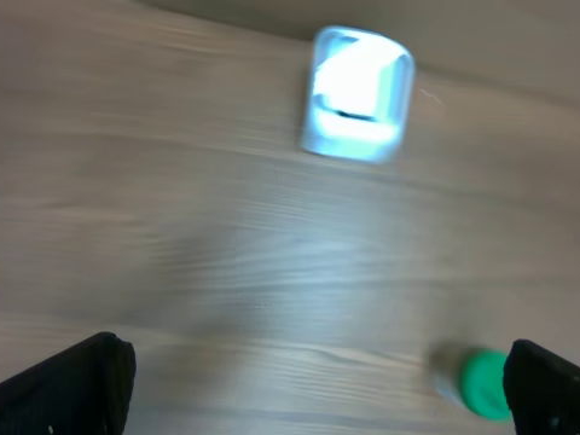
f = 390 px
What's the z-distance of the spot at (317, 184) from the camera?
18.6 inches or so.
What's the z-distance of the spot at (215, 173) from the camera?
18.1 inches or so.
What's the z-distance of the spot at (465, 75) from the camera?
20.8 inches or so.
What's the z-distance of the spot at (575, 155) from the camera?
20.9 inches or so.
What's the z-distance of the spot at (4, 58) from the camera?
17.9 inches or so.
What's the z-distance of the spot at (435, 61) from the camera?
20.3 inches or so.
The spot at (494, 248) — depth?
19.2 inches or so.
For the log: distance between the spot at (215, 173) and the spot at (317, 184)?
approx 4.7 inches
